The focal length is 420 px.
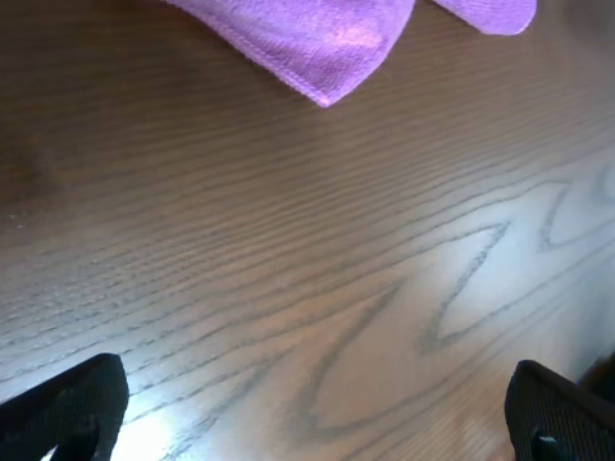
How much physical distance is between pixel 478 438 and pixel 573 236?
18.3cm

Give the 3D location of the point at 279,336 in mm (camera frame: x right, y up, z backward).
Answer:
(-13, -49, -194)

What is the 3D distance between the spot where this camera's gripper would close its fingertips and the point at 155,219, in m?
0.09

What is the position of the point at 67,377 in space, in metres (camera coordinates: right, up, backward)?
(-0.045, -0.028, -0.078)

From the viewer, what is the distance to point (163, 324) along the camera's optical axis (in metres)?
0.16

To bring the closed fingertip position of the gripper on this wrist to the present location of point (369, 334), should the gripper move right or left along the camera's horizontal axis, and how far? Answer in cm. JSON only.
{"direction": "right", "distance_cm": 3.3}

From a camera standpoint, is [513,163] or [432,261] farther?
[513,163]

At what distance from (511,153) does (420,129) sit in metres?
0.09

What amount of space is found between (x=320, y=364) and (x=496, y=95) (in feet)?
0.66

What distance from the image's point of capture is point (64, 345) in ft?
0.48

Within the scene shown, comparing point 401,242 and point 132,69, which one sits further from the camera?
point 401,242

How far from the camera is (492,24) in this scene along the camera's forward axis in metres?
0.23

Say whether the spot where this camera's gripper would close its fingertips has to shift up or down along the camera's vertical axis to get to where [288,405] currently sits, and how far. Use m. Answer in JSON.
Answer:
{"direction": "down", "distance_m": 0.051}

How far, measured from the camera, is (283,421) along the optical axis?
20.0 cm

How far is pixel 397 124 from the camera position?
22.2cm

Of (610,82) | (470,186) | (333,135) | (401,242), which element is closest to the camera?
(333,135)

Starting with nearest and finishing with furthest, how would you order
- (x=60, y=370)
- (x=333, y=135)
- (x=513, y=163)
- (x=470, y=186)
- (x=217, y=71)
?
1. (x=60, y=370)
2. (x=217, y=71)
3. (x=333, y=135)
4. (x=470, y=186)
5. (x=513, y=163)

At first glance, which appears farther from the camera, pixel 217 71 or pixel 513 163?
pixel 513 163

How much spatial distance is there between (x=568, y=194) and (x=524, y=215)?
6.6 centimetres

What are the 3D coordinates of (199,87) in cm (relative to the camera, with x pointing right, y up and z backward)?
(-4.2, 5.6, -16.2)

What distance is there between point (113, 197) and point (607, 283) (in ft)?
1.44

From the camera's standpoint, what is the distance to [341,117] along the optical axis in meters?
0.20

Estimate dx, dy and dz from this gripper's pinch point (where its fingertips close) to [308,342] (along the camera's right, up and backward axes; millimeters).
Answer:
(0, -21, -108)

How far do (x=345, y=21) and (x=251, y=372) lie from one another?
0.16 m

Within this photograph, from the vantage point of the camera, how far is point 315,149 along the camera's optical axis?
0.20m

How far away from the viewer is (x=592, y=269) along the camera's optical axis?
0.37 m

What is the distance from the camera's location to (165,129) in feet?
0.51
